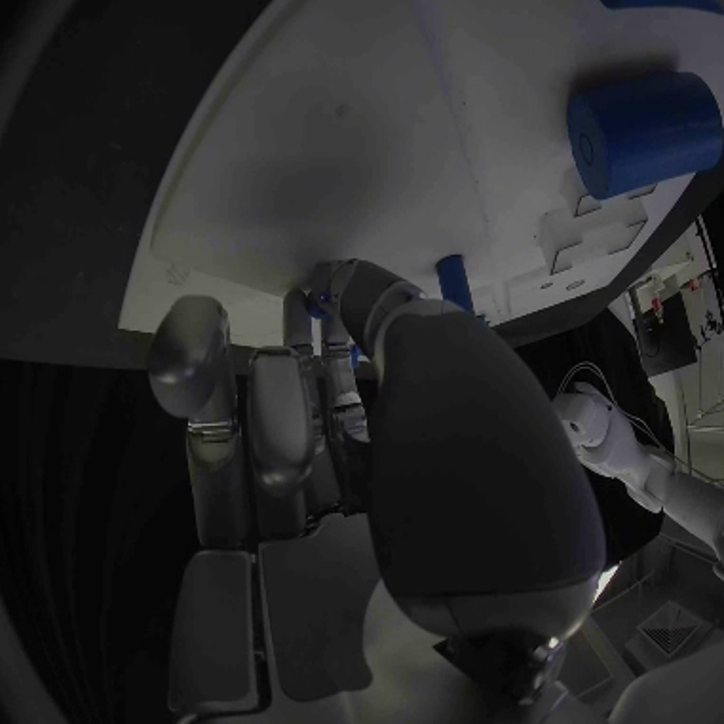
### What depth does the camera see pixel (496, 268) at? Roughly is fine.
175 millimetres

### Give me the depth of pixel (439, 230). Roughly is fine.
107 millimetres

### the depth at pixel (555, 187)? Roughly is fine.
95 millimetres

### What depth would a depth sensor at the camera report for pixel (375, 154)? Roughly is fine.
68 millimetres

### Depth comparison between pixel (295, 310) and pixel (527, 166): which is farther?
Pixel (295, 310)

